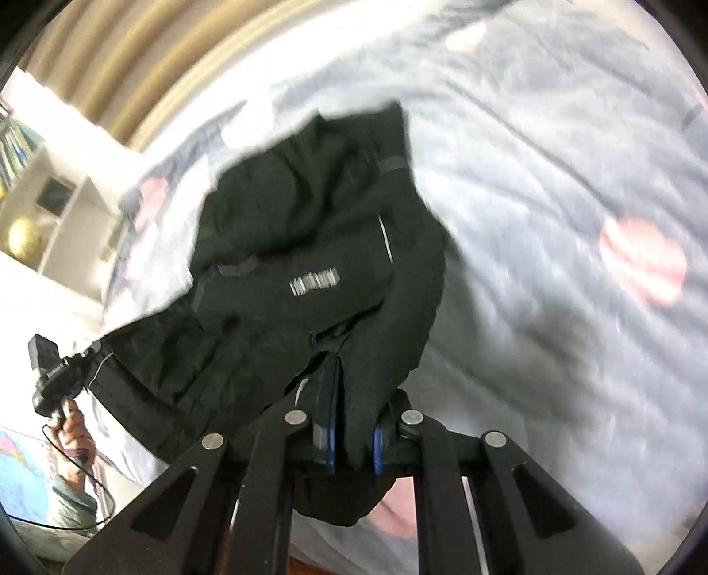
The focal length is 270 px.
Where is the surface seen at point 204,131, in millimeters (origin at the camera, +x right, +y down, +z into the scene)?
(-492, -548, 695)

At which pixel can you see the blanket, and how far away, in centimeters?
(553, 177), 20.6 centimeters

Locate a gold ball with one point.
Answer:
(25,237)

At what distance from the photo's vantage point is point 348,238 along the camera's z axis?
0.316 metres

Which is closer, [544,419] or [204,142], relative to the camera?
[544,419]

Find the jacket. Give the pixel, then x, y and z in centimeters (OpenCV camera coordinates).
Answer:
(310, 248), at (-5.1, -5.8, 33.2)

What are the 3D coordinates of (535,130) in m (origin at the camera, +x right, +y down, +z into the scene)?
(0.217, -0.196, 0.225)

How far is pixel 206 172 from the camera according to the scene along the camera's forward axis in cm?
58.8

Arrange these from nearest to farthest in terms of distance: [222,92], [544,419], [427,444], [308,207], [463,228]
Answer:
[427,444]
[544,419]
[463,228]
[308,207]
[222,92]

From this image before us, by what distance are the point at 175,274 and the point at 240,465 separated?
56.2 cm

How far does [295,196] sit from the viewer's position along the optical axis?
1.055 ft

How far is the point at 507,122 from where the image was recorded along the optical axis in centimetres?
24.9

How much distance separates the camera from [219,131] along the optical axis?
65.1 centimetres

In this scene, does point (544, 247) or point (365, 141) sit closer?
point (544, 247)

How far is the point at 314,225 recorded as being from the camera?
330 millimetres

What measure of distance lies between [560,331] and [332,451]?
0.705 feet

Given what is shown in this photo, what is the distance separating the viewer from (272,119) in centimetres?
52.7

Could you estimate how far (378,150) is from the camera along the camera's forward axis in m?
0.324

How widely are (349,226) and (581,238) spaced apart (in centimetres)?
25.6

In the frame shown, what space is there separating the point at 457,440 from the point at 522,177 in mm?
273
